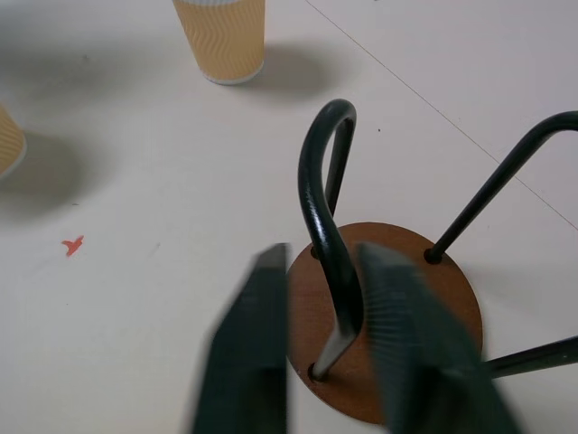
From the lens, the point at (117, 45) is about 30.6 centimetres away.
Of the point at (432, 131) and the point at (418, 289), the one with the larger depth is the point at (432, 131).
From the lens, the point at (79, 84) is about 28.2 centimetres away.
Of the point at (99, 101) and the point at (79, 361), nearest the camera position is the point at (79, 361).
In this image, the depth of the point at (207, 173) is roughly 24.4 centimetres.
